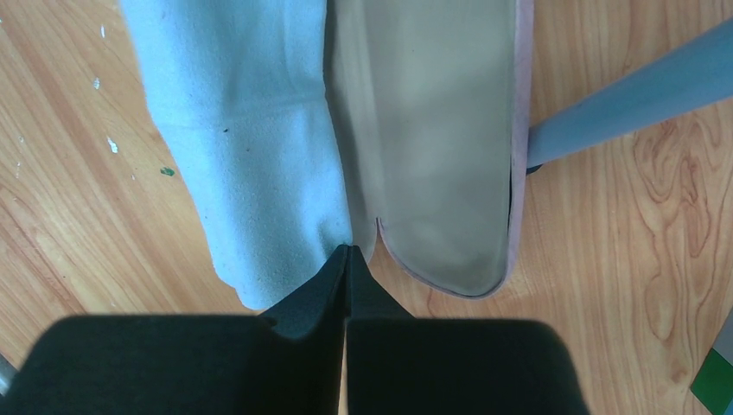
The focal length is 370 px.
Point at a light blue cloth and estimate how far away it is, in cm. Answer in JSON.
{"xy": [230, 52], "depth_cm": 10.8}
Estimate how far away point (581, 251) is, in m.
0.18
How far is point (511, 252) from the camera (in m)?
0.12
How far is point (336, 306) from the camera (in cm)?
8.7
